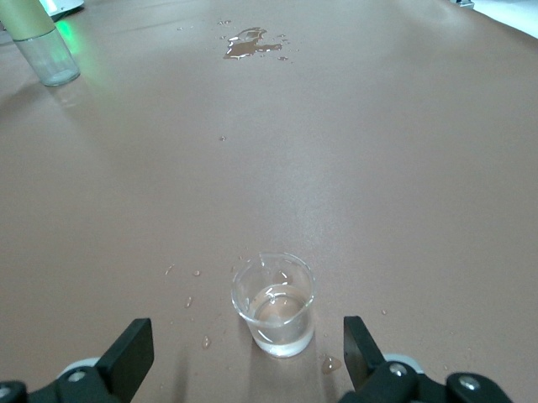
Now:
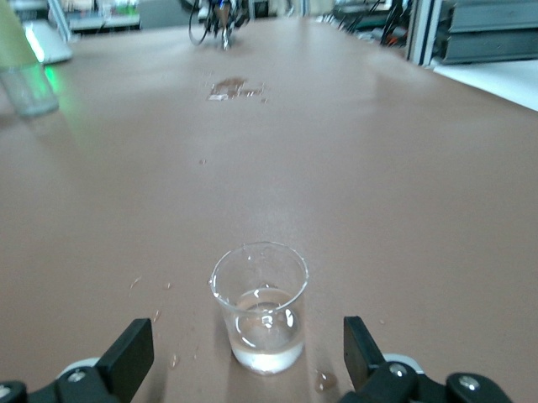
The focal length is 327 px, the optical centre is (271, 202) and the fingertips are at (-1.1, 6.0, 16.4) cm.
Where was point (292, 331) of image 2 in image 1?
[303, 325]
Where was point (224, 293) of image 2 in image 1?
[244, 291]
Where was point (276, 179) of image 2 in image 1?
[294, 158]
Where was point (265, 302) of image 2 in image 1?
[280, 295]
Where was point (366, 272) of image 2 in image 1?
[376, 262]
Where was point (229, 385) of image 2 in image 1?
[252, 365]
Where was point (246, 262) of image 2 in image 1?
[261, 267]
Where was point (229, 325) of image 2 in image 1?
[247, 320]
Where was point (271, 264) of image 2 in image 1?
[283, 270]
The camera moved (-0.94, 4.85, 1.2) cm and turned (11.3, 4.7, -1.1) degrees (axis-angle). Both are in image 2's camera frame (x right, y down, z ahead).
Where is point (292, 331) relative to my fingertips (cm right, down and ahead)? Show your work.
Match in image 1: (303, 325)
Lens distortion: small
With the camera's turn undone = (303, 325) rotated by (-11.3, -4.7, 1.1) degrees = (275, 405)
Parallax in y = 405 - 331 = 74 px
Pixels from centre = 405 - 202 = 203 px
Depth = (focal length · move down - pixels from centre · move ahead) / parallax = (327 · 4.85 - 203 · 1.2) / 74 = (1585.95 - 243.6) / 74 = 1342.35 / 74 = 18.1 cm
Right of the camera = (x - centre x) · depth / focal length = (292 - 271) · 18.1 / 327 = 1.2 cm
Down from the camera = (y - centre y) · depth / focal length = (331 - 202) · 18.1 / 327 = 7.1 cm
From the fingertips = (right, down, depth) - fingertips = (1.2, 7.1, 18.1) - (-1.1, 6.0, 16.4) = (2.3, 1.1, 1.7) cm
Between the fingers? no
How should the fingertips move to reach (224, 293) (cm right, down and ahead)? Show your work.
Match in image 1: (244, 291)
Lens distortion: small
With the camera's turn undone = (244, 291) rotated by (-11.3, -4.7, 1.1) degrees = (211, 366)
Parallax in y = 366 - 293 = 73 px
Pixels from centre = 366 - 202 = 164 px
Depth = (focal length · move down - pixels from centre · move ahead) / parallax = (327 · 4.85 - 164 · 1.2) / 73 = (1585.95 - 196.8) / 73 = 1389.15 / 73 = 19.0 cm
Right of the camera = (x - centre x) · depth / focal length = (224 - 271) · 19.0 / 327 = -2.7 cm
Down from the camera = (y - centre y) · depth / focal length = (293 - 202) · 19.0 / 327 = 5.3 cm
From the fingertips = (right, down, depth) - fingertips = (-2.7, 5.3, 19.0) - (-1.1, 6.0, 16.4) = (-1.6, -0.7, 2.6) cm
Between the fingers? no
